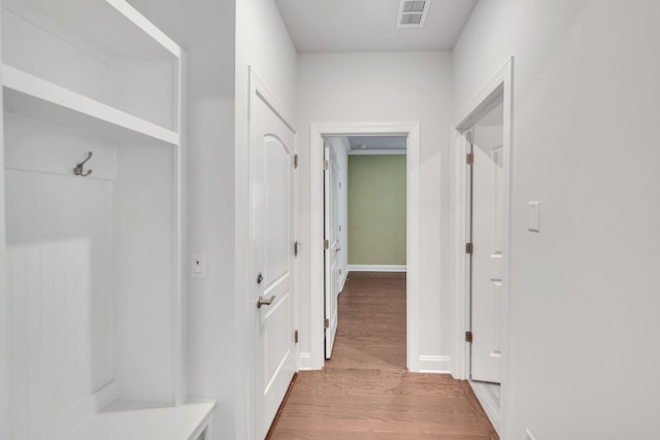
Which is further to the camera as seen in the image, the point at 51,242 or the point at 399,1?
the point at 399,1

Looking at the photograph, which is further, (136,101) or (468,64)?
(468,64)

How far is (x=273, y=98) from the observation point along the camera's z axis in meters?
2.05

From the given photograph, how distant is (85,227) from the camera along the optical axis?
1293 millimetres

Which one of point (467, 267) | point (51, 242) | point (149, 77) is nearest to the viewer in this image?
point (51, 242)

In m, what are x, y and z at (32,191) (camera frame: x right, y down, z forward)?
(-0.89, -0.09, 1.08)

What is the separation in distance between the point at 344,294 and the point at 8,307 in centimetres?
466

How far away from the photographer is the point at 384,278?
263 inches

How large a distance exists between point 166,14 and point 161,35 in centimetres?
29

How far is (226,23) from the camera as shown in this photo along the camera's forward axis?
1.48 metres

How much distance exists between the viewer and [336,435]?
2039mm

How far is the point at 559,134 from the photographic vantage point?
1.29 m

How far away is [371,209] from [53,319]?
6.52 meters

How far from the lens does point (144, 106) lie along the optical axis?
1417 millimetres

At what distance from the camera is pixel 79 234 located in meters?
1.27

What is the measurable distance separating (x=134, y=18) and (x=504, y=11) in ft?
5.41

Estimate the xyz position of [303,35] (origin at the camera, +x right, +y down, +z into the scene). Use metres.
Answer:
(-0.19, -1.31, 2.56)

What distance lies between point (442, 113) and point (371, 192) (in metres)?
4.64

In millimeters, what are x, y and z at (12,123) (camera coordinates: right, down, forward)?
(-884, -270, 1002)

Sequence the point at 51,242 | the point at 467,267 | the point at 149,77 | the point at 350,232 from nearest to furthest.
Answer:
the point at 51,242, the point at 149,77, the point at 467,267, the point at 350,232

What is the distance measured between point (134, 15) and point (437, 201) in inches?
88.3

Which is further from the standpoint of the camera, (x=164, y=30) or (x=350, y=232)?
(x=350, y=232)

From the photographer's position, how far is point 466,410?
7.47ft
